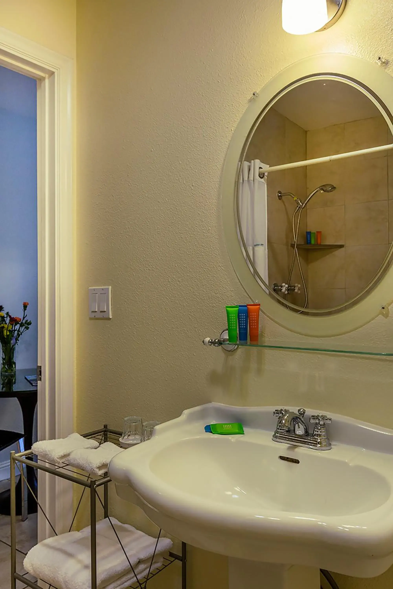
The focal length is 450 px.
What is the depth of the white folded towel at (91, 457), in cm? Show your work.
Edges: (67, 463), (124, 449)
Actual span ≈ 15.4 cm
Span in pixels = √((124 - 67)² + (463 - 449)²) = 59 px
Distance from the camera = focal length × actual span / span in pixels = 450 × 15.4 / 59 = 117.5 cm
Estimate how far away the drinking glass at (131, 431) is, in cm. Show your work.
Edges: (131, 416), (131, 443)
Actual span ≈ 8.2 cm
Span in pixels = 443 - 416 = 27 px
Distance from the camera = focal length × actual span / span in pixels = 450 × 8.2 / 27 = 136.7 cm
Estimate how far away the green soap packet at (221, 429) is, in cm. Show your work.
Edges: (204, 429), (243, 428)
Actual span ≈ 9.9 cm
Span in pixels = √((243 - 204)² + (429 - 428)²) = 39 px
Distance from the camera = focal length × actual span / span in pixels = 450 × 9.9 / 39 = 114.2 cm
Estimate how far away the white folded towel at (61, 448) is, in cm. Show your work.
Edges: (37, 456), (97, 442)
Actual span ≈ 17.5 cm
Span in pixels = √((97 - 37)² + (456 - 442)²) = 62 px
Distance from the camera = focal length × actual span / span in pixels = 450 × 17.5 / 62 = 127.0 cm
